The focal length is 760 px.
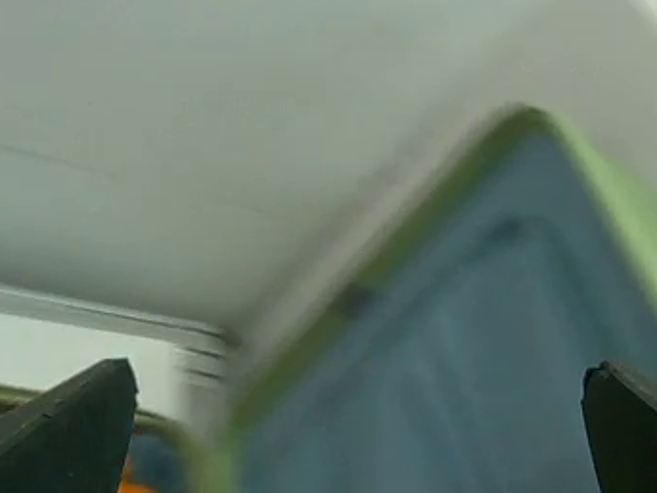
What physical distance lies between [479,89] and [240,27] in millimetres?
214

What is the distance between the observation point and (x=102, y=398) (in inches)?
5.19

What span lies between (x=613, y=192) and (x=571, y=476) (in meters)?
0.156

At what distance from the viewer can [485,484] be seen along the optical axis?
1.335 ft

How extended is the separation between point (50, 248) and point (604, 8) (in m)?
0.574

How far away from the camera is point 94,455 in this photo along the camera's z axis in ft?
0.417

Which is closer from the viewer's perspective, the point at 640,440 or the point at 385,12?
the point at 640,440

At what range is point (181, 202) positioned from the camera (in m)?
0.774

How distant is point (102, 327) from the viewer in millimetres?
798

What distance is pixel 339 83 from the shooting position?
69.4 centimetres

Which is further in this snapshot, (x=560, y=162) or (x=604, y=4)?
(x=604, y=4)

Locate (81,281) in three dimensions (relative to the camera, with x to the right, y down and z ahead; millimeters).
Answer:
(-266, 38, 828)

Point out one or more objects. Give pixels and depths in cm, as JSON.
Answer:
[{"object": "raised lid", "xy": [472, 463], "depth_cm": 42.0}]

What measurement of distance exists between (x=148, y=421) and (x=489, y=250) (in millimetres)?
323

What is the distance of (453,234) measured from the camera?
0.504 m

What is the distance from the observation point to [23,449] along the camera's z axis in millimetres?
101

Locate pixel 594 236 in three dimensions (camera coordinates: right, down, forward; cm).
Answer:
(14.3, -0.5, 39.8)
